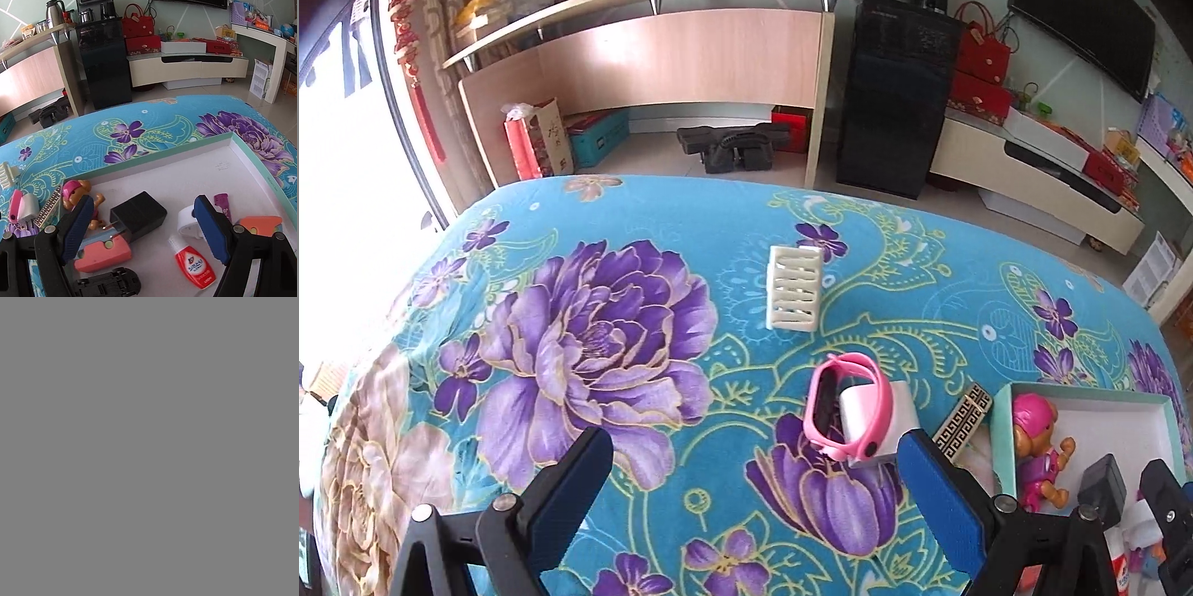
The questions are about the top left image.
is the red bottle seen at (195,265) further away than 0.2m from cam No
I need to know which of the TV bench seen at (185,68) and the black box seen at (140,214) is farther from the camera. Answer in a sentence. Between the black box seen at (140,214) and the TV bench seen at (185,68), the one that lies farther from the camera is the TV bench.
